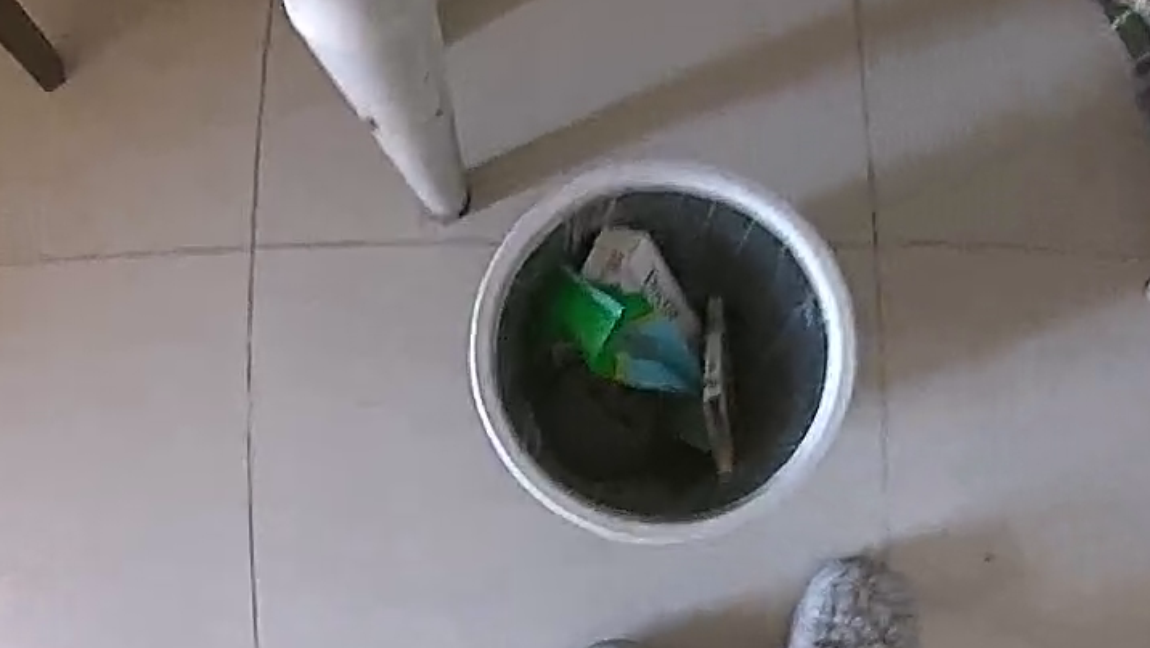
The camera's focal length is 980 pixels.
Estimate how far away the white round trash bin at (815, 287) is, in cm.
64.6
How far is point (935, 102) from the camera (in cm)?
94.2
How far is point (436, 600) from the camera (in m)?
0.870
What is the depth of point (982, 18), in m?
0.954
